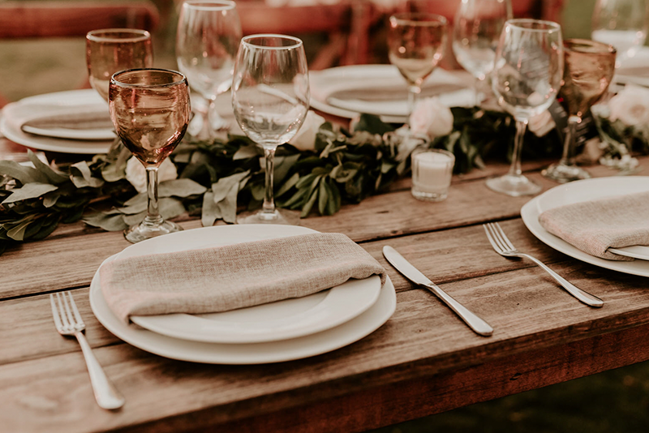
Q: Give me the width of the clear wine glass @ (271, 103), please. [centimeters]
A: Something like 7.7 cm.
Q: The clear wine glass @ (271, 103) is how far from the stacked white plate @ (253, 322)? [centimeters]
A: They're about 27.4 cm apart.
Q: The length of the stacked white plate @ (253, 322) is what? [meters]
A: About 0.242 m, I think.
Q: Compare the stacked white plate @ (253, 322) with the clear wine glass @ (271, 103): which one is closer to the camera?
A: The stacked white plate, it seems.
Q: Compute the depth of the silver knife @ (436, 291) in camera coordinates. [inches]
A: That's 34.4 in.
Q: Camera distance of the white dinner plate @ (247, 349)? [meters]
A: The camera is 0.756 m from the white dinner plate @ (247, 349).
